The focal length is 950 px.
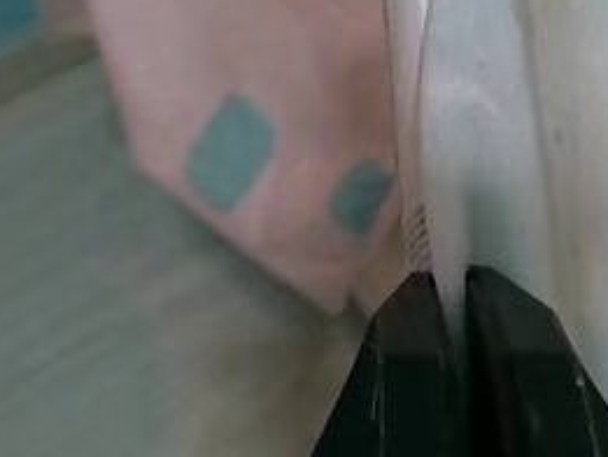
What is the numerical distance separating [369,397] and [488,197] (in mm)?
41

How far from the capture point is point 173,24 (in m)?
0.349

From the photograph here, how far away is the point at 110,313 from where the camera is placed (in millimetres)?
908

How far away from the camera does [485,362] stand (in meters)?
0.086

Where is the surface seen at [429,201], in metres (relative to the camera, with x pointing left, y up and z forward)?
(-0.015, 0.003, 0.112)

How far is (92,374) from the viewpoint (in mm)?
889

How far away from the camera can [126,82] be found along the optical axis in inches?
14.46

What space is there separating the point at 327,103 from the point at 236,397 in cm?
54.0

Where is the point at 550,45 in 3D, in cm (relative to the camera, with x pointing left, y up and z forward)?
(-3.4, 2.5, 12.8)

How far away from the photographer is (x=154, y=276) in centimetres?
91.8

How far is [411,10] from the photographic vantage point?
124mm

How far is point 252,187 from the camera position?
36.6 cm

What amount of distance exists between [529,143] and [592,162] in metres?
0.011

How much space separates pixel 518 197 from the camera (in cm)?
11.6

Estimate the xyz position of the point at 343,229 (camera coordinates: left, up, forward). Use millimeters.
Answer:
(-17, 0, 393)

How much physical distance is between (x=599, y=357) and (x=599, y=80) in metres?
0.038
